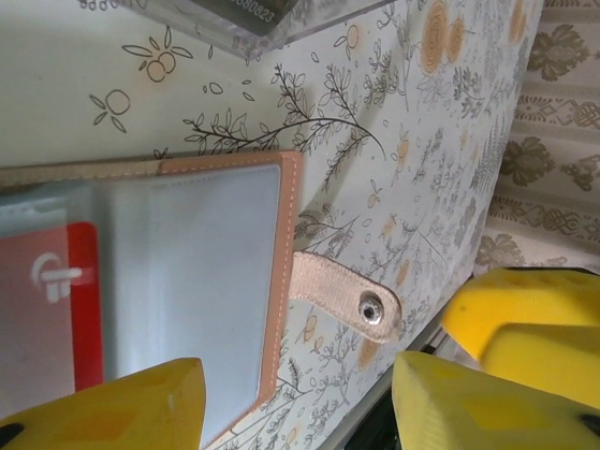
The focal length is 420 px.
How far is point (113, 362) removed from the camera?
99 millimetres

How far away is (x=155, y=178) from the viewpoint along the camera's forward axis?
0.319ft

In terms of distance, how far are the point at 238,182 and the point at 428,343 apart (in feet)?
1.345

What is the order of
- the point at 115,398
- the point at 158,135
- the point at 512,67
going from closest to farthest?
the point at 115,398
the point at 158,135
the point at 512,67

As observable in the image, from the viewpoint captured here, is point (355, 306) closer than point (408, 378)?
No

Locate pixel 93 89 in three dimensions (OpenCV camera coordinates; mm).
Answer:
(-45, -29, 89)

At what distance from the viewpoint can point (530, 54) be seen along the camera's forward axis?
545mm

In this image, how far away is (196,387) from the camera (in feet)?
0.284

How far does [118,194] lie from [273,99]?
2.65 inches

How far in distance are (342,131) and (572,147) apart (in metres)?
0.488

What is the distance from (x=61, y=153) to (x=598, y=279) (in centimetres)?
17.4

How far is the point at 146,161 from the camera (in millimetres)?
103

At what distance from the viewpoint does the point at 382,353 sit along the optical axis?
1.098 ft

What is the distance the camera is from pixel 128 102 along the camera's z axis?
0.096 meters

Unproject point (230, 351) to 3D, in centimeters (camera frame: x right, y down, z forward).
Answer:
(-2.3, 4.1, 13.6)

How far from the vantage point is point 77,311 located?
3.36 inches

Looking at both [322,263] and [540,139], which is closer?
[322,263]
